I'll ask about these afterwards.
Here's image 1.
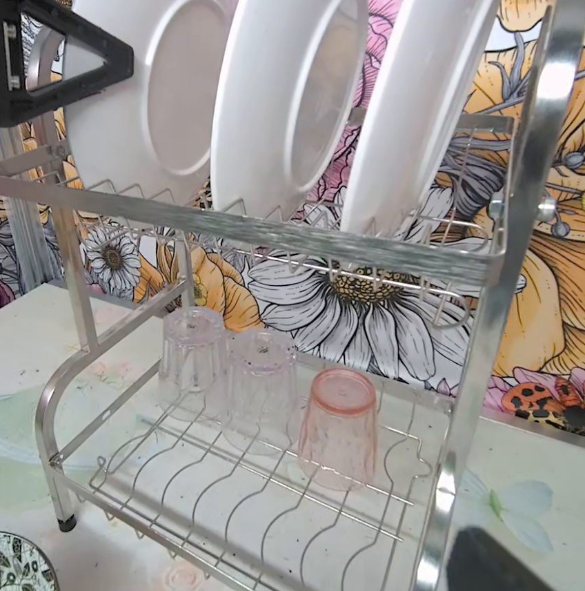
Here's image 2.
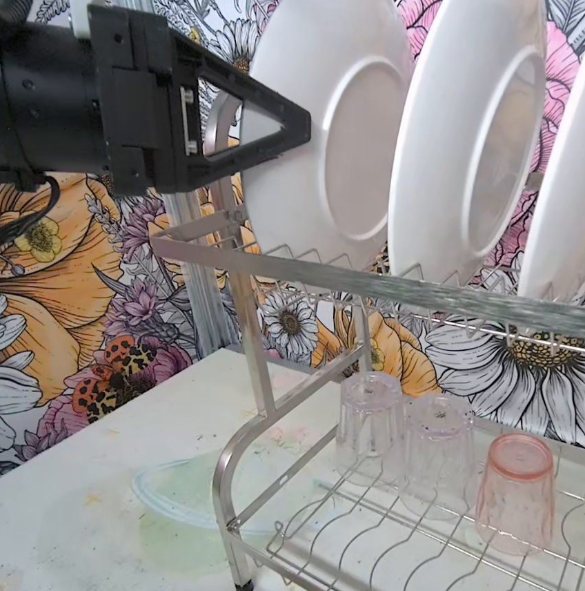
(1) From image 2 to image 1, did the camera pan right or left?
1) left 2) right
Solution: 2)
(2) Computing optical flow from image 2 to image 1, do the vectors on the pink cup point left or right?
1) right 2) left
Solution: 2)
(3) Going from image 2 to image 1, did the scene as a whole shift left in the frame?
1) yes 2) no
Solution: 1)
